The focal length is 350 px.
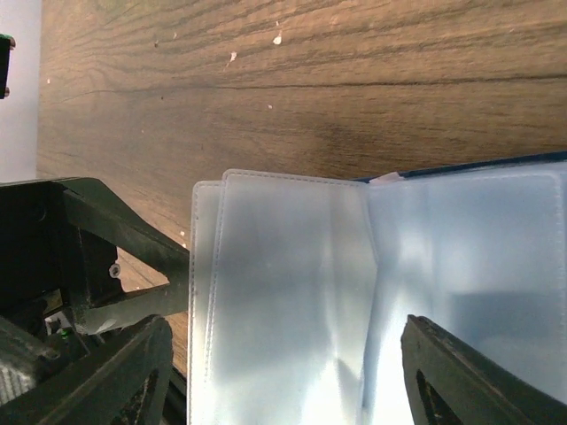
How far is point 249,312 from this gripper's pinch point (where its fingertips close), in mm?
22

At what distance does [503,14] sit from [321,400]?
13.4 cm

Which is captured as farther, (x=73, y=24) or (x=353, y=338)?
(x=73, y=24)

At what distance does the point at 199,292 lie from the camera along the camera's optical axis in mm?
111

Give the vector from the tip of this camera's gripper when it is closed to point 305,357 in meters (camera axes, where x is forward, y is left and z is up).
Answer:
(0.024, -0.007, -0.016)

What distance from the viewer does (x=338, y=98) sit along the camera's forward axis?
13.7cm

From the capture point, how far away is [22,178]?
53.6 cm

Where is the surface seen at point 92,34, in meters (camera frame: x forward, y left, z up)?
(0.330, 0.183, 0.172)

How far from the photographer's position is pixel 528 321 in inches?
3.43

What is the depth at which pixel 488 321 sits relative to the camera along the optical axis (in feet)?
0.31

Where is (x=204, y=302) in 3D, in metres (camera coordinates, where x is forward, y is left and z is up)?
(0.111, 0.025, -0.029)

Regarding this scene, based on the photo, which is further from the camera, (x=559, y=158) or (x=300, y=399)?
(x=300, y=399)

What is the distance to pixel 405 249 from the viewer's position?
0.366ft

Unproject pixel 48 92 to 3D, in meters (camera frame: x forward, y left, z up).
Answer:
(0.450, 0.307, 0.158)

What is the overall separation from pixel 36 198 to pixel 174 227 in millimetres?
96

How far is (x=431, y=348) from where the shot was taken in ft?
0.24

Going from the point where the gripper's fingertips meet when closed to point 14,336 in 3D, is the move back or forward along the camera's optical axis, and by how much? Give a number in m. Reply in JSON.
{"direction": "back", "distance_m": 0.027}

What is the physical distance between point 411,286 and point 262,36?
133 millimetres

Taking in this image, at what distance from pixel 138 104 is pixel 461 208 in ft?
0.79

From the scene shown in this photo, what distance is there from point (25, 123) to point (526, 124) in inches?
25.29

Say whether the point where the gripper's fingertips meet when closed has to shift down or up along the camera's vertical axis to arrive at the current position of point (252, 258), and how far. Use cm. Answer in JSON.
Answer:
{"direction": "up", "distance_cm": 1.9}

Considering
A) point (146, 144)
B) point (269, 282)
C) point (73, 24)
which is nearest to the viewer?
point (269, 282)

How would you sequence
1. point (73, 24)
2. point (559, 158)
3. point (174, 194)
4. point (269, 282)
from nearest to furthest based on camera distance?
point (559, 158)
point (269, 282)
point (174, 194)
point (73, 24)

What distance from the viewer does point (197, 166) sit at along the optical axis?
207 millimetres

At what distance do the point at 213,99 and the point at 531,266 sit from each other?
0.17 metres

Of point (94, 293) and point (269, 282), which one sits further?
point (94, 293)

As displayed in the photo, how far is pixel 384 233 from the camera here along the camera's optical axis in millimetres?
116
